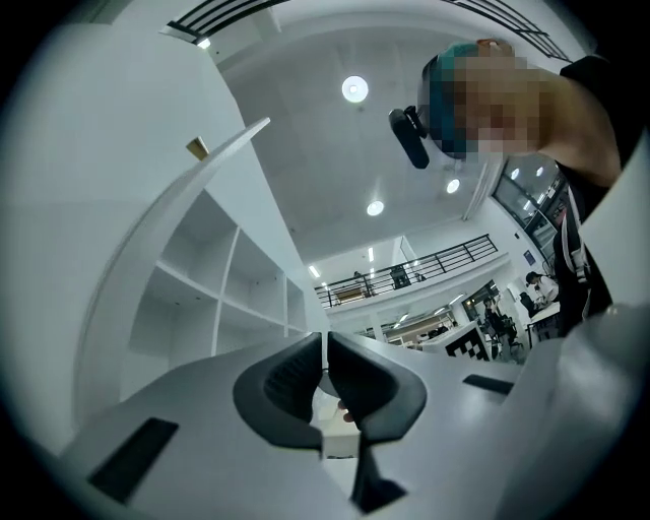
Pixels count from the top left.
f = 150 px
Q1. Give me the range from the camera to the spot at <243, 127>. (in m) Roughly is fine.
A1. 1.3 meters.

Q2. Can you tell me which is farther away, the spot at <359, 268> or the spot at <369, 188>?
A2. The spot at <359, 268>.

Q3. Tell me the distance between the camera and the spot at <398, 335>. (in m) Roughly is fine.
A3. 5.9 meters.

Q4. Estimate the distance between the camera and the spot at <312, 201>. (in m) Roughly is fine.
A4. 5.0 meters.

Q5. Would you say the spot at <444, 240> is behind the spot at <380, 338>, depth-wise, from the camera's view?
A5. Yes.

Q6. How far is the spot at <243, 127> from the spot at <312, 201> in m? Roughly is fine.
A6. 3.8 meters.

